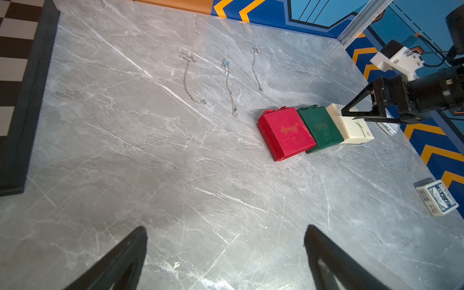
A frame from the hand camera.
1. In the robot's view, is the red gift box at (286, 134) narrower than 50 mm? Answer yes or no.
no
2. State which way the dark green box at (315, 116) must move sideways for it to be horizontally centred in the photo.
left
